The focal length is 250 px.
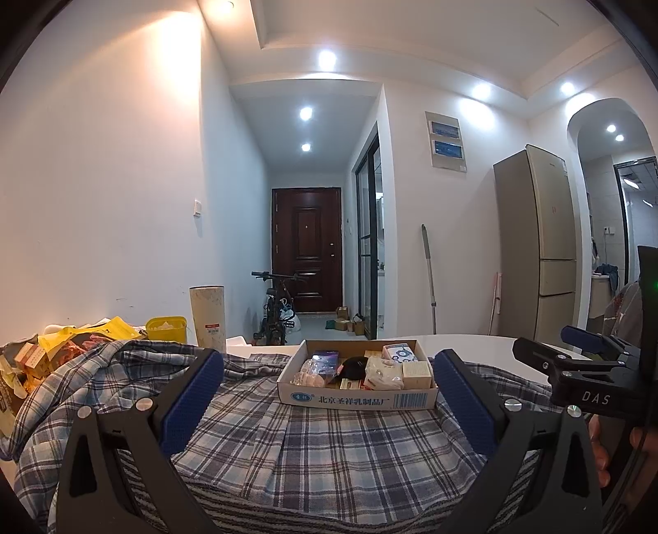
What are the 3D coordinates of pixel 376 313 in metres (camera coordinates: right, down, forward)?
(0.536, 0.407, 2.777)

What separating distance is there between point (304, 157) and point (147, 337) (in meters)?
3.543

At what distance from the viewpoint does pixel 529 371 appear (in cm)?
36.9

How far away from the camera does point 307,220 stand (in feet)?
13.984

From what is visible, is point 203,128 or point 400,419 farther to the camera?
point 203,128

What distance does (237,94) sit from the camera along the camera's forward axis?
1.642 metres

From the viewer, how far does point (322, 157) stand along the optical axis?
341.3 cm

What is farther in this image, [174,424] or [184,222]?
[184,222]

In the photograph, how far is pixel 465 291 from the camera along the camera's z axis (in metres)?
1.697

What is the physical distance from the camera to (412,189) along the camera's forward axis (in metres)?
1.636

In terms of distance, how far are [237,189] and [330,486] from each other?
2346 millimetres

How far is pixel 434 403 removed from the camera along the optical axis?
31.3cm

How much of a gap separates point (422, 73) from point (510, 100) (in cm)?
102.5

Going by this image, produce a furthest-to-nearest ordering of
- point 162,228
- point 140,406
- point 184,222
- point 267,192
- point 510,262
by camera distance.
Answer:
point 267,192 > point 510,262 > point 184,222 > point 162,228 > point 140,406

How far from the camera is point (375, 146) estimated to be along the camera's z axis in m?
2.368

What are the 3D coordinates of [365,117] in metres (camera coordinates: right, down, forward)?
(0.379, -1.642, 2.208)

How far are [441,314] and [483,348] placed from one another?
4.012ft

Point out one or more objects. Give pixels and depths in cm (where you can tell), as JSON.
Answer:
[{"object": "tall paper cylinder", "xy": [207, 318], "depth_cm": 49.9}, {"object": "blue-and-white Manhua tissue pack", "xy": [397, 353], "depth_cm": 42.9}, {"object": "white napkin pack", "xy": [380, 373], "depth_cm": 33.8}, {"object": "yellow tub", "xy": [166, 328]}, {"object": "shallow cardboard box", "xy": [356, 397], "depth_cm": 32.8}, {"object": "beige box", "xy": [415, 368], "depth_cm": 35.1}]
